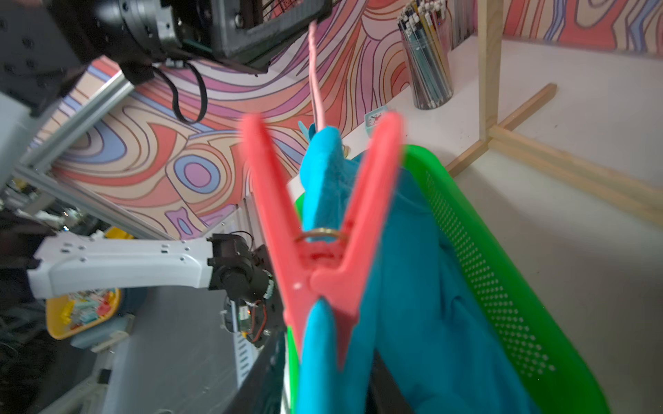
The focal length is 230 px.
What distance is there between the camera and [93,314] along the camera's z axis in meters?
0.579

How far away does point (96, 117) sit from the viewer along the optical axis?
0.451m

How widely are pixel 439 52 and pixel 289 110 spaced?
0.355 metres

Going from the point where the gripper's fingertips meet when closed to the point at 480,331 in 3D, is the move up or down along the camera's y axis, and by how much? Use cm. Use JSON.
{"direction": "down", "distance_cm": 6.4}

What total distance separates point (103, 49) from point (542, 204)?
53.6cm

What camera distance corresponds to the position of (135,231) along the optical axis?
608 mm

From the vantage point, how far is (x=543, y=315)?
0.661ft

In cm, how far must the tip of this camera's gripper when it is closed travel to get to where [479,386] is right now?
19.1

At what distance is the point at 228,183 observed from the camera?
0.657 m

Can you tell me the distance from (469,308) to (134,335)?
756mm

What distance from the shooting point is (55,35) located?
0.566 feet

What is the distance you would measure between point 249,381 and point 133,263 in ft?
1.164

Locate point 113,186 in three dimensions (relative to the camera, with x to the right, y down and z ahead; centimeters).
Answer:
(-49.4, -4.6, 55.2)

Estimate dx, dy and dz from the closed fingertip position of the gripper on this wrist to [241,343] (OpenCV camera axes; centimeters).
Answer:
(-15.5, 19.1, 34.6)

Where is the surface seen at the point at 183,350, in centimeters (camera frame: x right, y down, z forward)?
(-29.1, 28.6, 49.3)

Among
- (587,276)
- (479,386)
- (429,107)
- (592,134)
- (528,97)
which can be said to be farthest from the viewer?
(429,107)

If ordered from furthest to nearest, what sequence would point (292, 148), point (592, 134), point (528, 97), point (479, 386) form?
point (292, 148) > point (528, 97) > point (592, 134) > point (479, 386)

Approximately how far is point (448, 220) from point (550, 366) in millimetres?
168

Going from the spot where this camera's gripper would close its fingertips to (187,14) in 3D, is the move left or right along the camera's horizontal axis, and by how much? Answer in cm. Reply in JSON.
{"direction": "left", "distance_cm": 9.6}

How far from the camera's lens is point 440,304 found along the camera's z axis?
0.252 metres

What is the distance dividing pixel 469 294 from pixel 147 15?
0.402 metres

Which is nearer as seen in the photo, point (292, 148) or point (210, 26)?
point (210, 26)

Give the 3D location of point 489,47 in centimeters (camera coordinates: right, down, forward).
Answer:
(21.3, -18.7, 29.1)

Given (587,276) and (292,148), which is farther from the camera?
(292,148)

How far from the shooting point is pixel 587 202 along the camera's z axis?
0.307 meters

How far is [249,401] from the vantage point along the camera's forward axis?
5.6 centimetres

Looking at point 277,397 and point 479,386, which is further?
point 479,386
